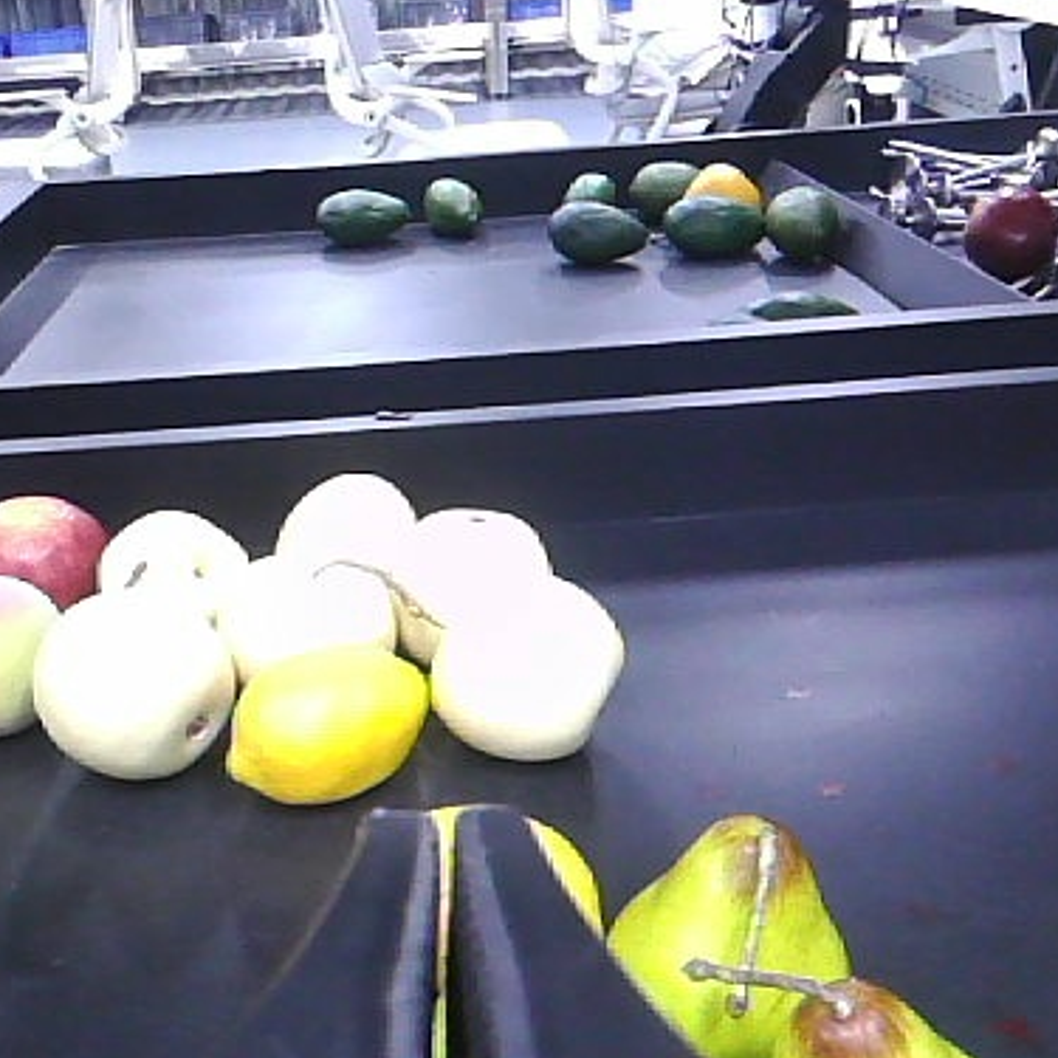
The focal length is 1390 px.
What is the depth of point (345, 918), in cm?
9.6
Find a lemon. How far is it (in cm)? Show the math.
Location: (331, 720)
Opposite edges: (232, 723), (421, 723)
Apparent span = 421 - 232 = 189 px
True span ≈ 8.1 cm
Distance from the camera = focal length · true span / apparent span = 1390 · 8.1 / 189 = 59.6 cm
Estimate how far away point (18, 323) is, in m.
1.317
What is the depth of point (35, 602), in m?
0.677
